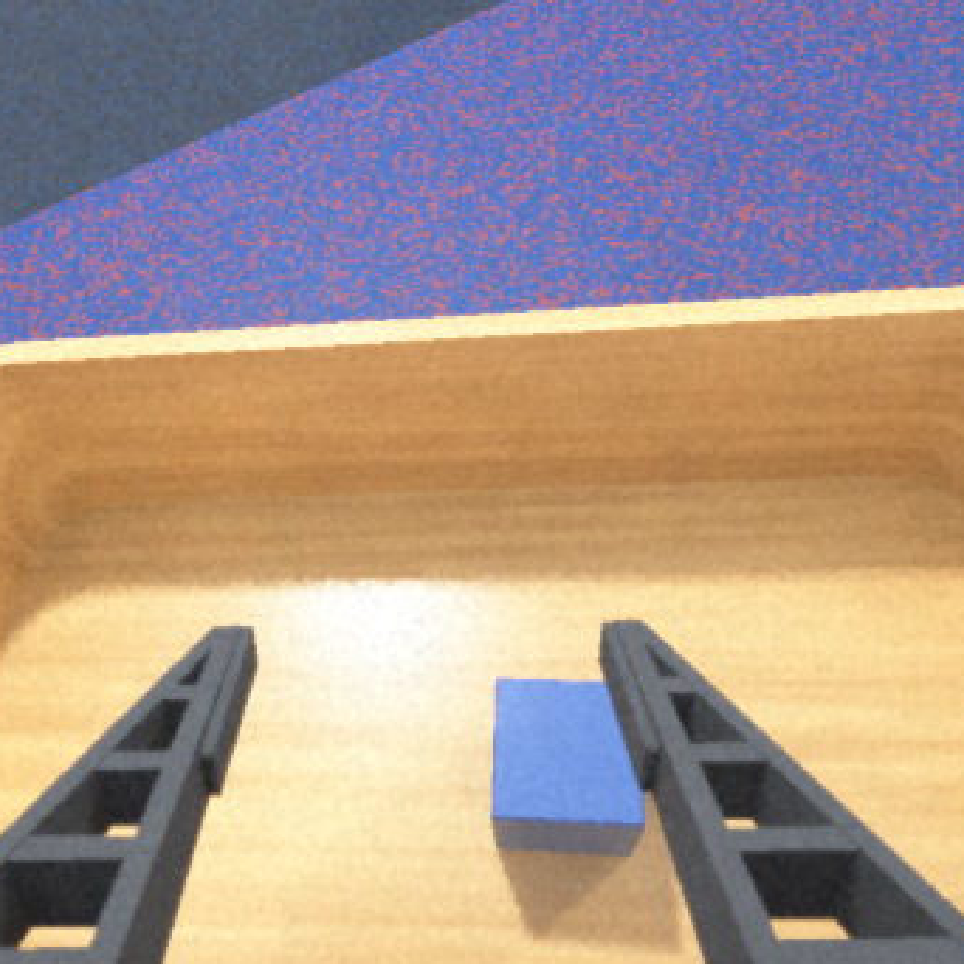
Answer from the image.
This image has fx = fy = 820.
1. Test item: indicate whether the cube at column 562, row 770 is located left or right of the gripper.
For the cube at column 562, row 770, it's right.
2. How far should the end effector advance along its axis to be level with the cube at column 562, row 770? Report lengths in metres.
That'd be 0.025 metres.
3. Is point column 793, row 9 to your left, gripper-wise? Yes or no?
no
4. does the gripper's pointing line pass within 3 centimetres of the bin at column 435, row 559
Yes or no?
no
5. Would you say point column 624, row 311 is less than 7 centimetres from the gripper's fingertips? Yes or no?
no
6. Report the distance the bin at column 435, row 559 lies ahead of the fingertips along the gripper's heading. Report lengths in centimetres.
9.3 centimetres in the pointing direction.
